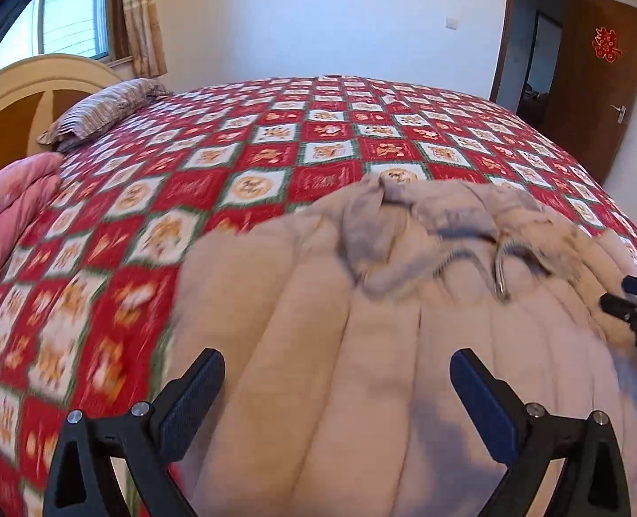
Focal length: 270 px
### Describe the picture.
A beige puffer jacket is spread on a bed in a bedroom, with dark gripper jaws in the foreground.

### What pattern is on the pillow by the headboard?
The pillow has a striped pattern.

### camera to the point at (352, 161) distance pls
14.9 inches.

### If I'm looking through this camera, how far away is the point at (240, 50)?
58.4 inches.

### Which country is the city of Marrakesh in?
Morocco

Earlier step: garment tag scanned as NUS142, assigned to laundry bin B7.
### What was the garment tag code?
The garment tag code was NUS142.

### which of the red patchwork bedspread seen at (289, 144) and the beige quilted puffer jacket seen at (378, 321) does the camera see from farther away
The red patchwork bedspread.

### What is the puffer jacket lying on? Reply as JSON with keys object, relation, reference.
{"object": "puffer jacket", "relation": "on", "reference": "bed"}

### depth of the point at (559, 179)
16.0 inches.

